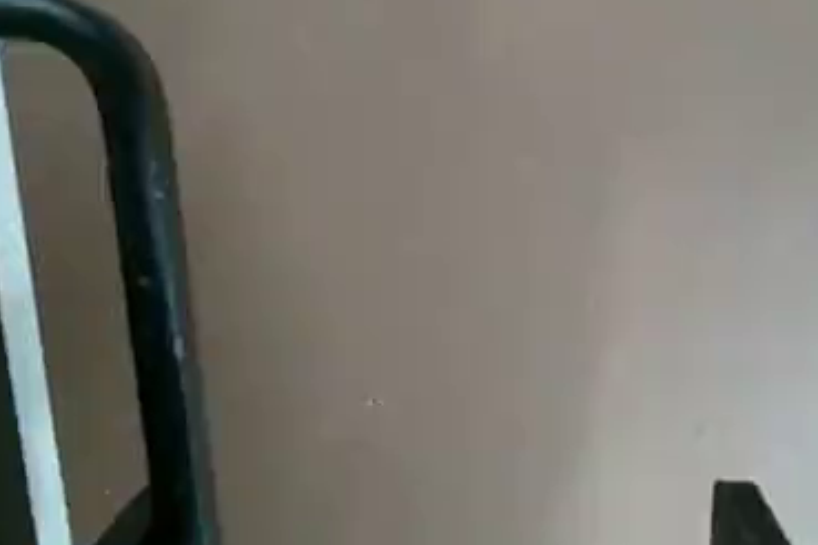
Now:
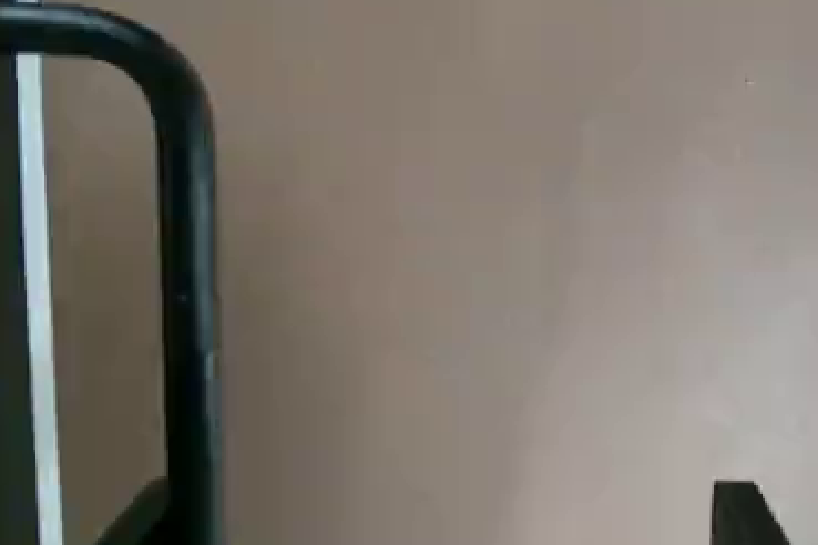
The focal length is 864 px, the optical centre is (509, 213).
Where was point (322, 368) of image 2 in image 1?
[499, 467]
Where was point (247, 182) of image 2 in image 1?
[445, 280]
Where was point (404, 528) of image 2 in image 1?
out of view
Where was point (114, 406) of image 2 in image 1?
[297, 490]
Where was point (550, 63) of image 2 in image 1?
[754, 176]
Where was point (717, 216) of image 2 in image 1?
out of view
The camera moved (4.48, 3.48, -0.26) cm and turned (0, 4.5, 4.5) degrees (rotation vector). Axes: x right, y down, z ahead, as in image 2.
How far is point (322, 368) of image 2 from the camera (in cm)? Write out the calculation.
Match in image 1: (499, 467)
Lens distortion: small
Without the rotation = (499, 467) rotated by (0, -4.5, -4.5) degrees = (451, 470)
Parallax in x = 451 - 322 = 129 px
Pixels from centre = 451 - 509 = -58 px
Depth = (focal length × move right - pixels from centre × move ahead) / parallax = (864 × 4.48 - (-58) × (-0.26)) / 129 = (3870.72 - 15.08) / 129 = 3855.64 / 129 = 29.9 cm
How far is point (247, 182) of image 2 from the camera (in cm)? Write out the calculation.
Match in image 1: (445, 280)
Lens distortion: small
Without the rotation = (445, 280) rotated by (0, -4.5, -4.5) degrees = (382, 288)
Parallax in x = 382 - 247 = 135 px
Pixels from centre = 382 - 509 = -127 px
Depth = (focal length × move right - pixels from centre × move ahead) / parallax = (864 × 4.48 - (-127) × (-0.26)) / 135 = (3870.72 - 33.02) / 135 = 3837.7 / 135 = 28.4 cm
